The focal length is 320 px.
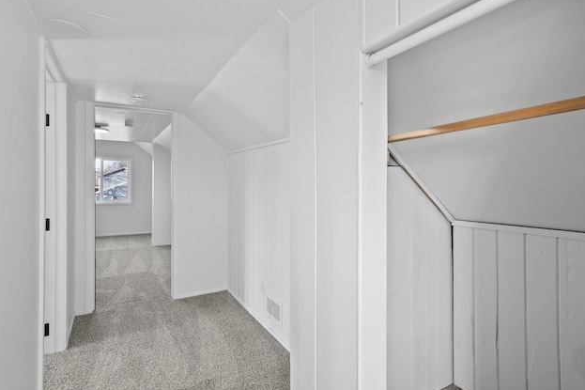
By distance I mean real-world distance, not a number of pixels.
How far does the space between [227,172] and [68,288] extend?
1.95 m

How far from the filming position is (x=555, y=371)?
1.51m

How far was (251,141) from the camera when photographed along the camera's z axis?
3.02 metres

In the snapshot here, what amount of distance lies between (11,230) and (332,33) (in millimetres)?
1503

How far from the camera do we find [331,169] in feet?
4.06

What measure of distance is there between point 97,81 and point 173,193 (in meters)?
1.37

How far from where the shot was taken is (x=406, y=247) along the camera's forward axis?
1765 mm

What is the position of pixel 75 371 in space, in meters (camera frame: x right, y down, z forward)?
(-1.50, 1.22, 2.19)

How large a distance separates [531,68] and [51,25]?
7.15 feet

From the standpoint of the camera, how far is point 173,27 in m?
1.71

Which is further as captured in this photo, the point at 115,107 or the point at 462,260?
the point at 115,107

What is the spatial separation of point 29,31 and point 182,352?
2.23 metres

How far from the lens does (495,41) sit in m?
0.96

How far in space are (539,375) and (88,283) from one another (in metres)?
3.61

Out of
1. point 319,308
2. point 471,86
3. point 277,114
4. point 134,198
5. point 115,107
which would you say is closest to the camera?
point 471,86

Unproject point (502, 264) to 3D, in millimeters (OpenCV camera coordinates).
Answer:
(1127, 372, 1713)

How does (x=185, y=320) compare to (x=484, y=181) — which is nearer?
(x=484, y=181)

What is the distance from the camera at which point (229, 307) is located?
3.31 m

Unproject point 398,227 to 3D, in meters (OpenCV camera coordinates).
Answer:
(0.58, 0.18, 1.73)

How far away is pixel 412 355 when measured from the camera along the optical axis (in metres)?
1.80

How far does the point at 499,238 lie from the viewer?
1735 millimetres

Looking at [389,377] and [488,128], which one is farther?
[389,377]

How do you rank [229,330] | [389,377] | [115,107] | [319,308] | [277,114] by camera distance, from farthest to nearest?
[115,107], [229,330], [277,114], [389,377], [319,308]
